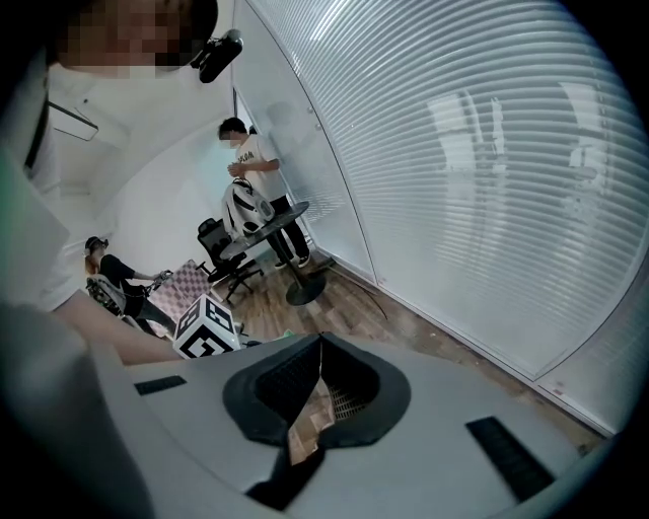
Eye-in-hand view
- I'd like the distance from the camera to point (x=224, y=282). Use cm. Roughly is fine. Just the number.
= 244
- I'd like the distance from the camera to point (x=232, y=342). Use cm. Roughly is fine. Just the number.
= 17
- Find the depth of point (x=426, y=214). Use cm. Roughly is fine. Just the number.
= 50
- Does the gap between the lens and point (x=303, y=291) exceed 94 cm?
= yes
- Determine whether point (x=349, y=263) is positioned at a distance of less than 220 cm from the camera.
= yes
